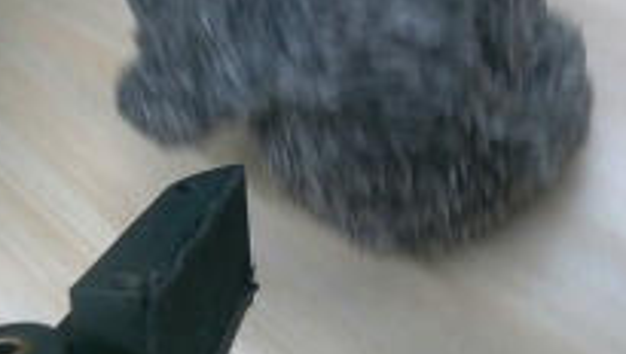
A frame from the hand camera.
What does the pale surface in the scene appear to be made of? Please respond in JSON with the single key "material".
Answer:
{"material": "wood or a wood-effect laminate"}
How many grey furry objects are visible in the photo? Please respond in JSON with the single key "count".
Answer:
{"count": 1}
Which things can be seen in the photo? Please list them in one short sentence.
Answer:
A grey furry object, a dark gripper finger and a pale surface with a wood-like grain are in view.
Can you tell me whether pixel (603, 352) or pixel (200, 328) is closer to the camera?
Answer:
Pixel (200, 328)
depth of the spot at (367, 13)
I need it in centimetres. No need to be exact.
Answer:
12 centimeters
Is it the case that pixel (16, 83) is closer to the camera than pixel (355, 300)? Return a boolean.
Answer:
False
